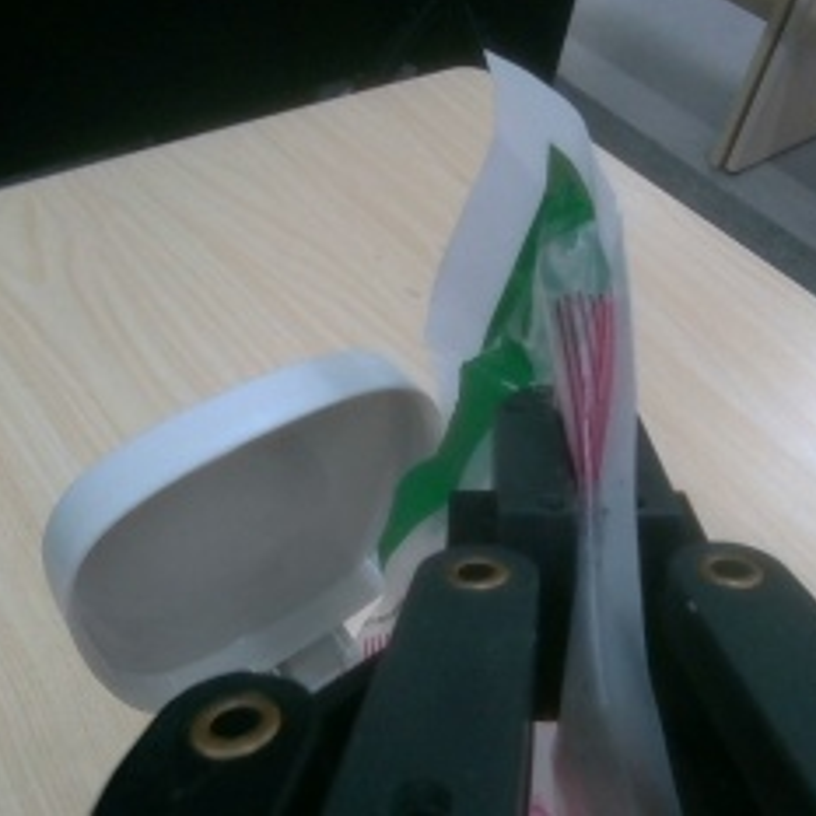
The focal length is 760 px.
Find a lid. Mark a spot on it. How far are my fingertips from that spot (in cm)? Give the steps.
Where the fingertips would meet: at (545, 440), depth: about 11.2 cm
Lid: at (211, 537), depth: about 13.2 cm
Ahead = object depth - fingertip depth = 13.2 - 11.2 = 2.0 cm
Right of the fingertips: about -5.6 cm
Down from the fingertips: about 1.8 cm
Straight-line distance = sqrt(ahead^2 + right^2 + down^2) = sqrt(2.0^2 + (-5.6)^2 + 1.8^2) = 6.2 cm
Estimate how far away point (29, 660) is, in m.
0.261
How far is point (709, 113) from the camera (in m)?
2.044
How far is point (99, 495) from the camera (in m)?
0.110
